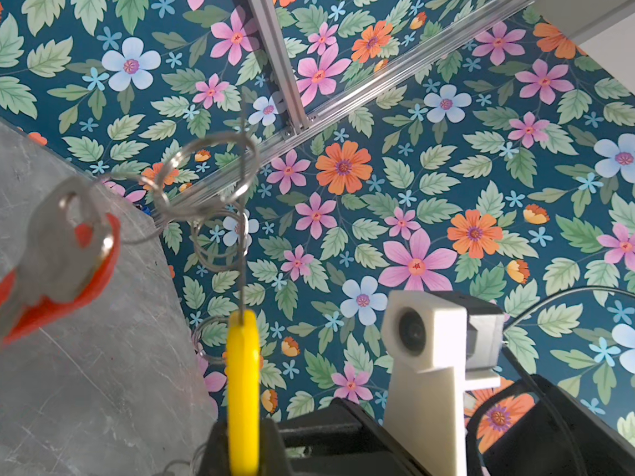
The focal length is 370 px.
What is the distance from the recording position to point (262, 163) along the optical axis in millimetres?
858

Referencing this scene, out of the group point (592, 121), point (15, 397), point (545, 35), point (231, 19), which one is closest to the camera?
point (15, 397)

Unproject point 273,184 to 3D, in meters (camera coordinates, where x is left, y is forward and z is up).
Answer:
(0.112, 0.853, 0.117)

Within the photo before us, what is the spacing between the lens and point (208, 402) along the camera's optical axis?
0.664 meters

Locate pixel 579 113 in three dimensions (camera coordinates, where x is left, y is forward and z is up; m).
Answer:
(-0.475, 0.797, 0.220)

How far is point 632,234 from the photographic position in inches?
28.69

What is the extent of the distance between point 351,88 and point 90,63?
545 millimetres

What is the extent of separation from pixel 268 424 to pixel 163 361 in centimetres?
55.7

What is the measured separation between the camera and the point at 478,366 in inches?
7.63

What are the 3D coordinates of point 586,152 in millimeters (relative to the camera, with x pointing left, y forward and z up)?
(-471, 776, 148)

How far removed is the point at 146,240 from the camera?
698 millimetres

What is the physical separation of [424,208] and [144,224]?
1.880ft

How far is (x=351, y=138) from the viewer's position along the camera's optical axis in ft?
2.809

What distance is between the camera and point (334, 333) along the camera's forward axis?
750 mm

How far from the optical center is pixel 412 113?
2.784 ft

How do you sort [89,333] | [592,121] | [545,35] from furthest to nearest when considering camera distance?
[545,35], [592,121], [89,333]

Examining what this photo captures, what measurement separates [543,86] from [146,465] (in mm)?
927

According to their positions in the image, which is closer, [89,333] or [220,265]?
[89,333]

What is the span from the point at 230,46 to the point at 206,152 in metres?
0.238

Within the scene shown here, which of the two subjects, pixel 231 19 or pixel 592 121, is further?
pixel 592 121

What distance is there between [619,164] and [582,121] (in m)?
0.095

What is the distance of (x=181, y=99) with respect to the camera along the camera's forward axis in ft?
2.047

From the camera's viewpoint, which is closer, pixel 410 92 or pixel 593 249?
pixel 593 249
